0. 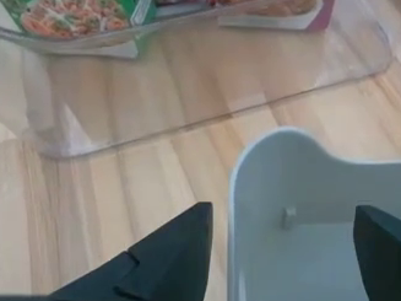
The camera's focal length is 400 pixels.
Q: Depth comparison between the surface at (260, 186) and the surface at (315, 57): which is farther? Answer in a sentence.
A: Comparing the surface at (260, 186) with the surface at (315, 57), the object at greater depth is the surface at (315, 57).
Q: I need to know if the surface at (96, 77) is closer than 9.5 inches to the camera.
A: yes
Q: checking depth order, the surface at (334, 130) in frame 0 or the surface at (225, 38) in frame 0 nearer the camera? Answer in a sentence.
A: Of the surface at (334, 130) in frame 0 and the surface at (225, 38) in frame 0, nearest the camera position is the surface at (225, 38) in frame 0.
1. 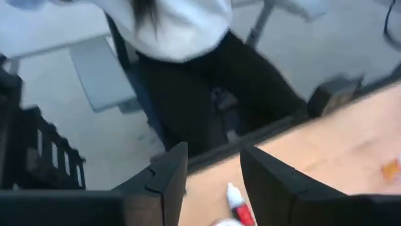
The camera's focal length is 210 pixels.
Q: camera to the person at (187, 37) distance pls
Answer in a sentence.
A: The person at (187, 37) sits 21.8 inches from the camera.
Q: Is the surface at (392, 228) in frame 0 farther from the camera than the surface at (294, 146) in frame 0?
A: no
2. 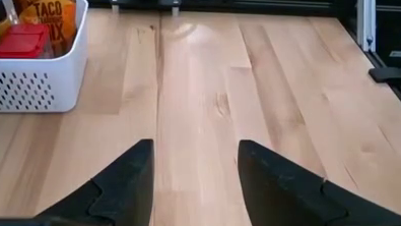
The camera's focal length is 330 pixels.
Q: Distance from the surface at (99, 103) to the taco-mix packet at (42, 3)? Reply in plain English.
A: Straight-line distance, the taco-mix packet at (42, 3) to the surface at (99, 103): 5.7 inches.
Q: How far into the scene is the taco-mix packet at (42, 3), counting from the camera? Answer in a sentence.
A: From where the picture was taken, the taco-mix packet at (42, 3) is about 15.5 inches away.
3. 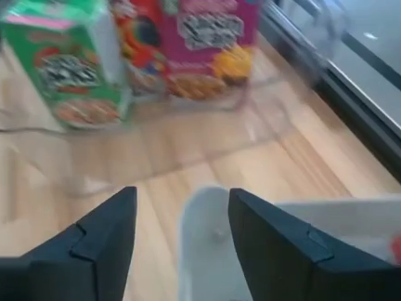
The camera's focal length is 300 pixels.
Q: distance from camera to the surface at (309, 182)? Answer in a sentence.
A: From the viewpoint of this photo, the surface at (309, 182) is 10.1 inches away.
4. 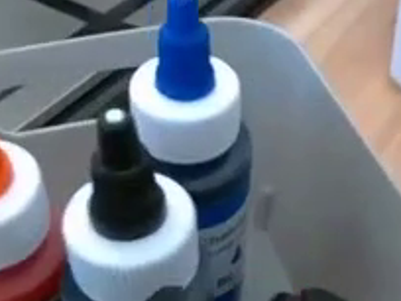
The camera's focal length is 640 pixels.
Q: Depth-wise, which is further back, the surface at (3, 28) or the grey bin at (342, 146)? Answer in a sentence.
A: Between the surface at (3, 28) and the grey bin at (342, 146), the greater distance from the camera belongs to the surface at (3, 28).
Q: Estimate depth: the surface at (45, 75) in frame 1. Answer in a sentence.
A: From the lens, the surface at (45, 75) in frame 1 is about 47.2 inches away.
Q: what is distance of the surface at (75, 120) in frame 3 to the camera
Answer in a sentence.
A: Seen from the camera, the surface at (75, 120) in frame 3 lies at a depth of 10.9 inches.
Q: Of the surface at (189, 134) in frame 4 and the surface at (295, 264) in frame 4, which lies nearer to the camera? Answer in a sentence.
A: Between the surface at (189, 134) in frame 4 and the surface at (295, 264) in frame 4, the one that comes first in depth is the surface at (189, 134) in frame 4.
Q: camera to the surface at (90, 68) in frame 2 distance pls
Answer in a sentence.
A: Along the camera's viewing axis, the surface at (90, 68) in frame 2 is 17.8 inches out.
